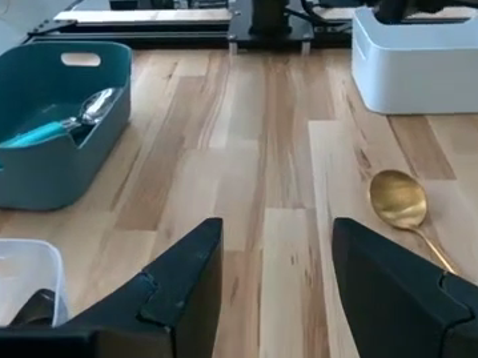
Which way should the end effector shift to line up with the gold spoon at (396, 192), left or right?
right
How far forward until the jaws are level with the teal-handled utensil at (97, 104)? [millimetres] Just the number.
361
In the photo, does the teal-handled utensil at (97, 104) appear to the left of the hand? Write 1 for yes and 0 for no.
1
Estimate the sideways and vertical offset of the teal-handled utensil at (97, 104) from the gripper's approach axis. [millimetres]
left: 169; down: 44
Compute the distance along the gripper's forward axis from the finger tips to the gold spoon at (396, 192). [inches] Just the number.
9.5
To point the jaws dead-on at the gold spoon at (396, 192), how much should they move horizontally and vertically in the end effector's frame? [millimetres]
right: 119; down: 93
